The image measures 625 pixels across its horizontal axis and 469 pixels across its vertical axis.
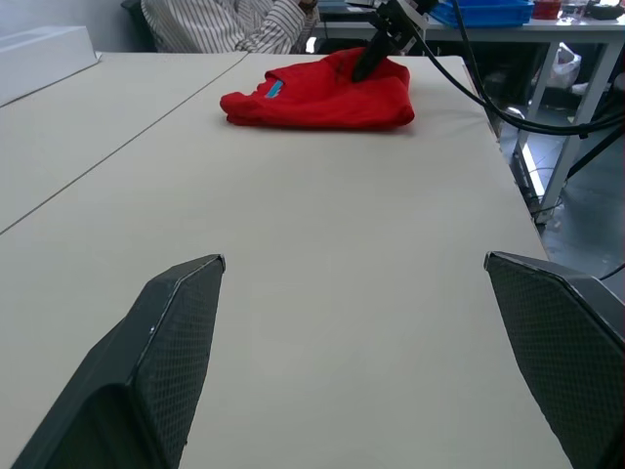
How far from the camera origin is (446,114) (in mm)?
448

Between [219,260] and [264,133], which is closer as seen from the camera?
[219,260]

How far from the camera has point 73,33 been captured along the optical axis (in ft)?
2.092

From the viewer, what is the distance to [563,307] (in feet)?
0.231

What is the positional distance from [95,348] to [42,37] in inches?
29.05

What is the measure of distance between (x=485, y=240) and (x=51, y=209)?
13.43 inches

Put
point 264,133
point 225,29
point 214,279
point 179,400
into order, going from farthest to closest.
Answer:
point 225,29, point 264,133, point 214,279, point 179,400

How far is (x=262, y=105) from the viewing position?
440 millimetres

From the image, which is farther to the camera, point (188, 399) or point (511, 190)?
point (511, 190)

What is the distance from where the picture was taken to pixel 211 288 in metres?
0.093

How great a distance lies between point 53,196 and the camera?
1.111ft

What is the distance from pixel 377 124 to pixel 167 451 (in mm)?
386

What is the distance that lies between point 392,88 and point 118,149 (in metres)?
0.311

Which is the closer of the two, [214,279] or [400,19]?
[214,279]

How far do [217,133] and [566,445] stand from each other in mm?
428

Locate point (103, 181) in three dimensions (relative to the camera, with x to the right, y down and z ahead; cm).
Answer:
(-19.3, -4.8, 35.3)

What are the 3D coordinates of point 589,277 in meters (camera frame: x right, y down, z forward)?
(0.053, 0.008, 0.073)

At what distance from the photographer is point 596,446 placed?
0.206 feet

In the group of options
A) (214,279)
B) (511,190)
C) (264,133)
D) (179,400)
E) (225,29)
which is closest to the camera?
(179,400)

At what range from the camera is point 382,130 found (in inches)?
16.46

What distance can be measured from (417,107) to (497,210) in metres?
0.226

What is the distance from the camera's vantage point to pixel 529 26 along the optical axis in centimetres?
92.8

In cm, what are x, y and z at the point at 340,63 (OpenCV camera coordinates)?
(3.6, -21.7, 48.7)
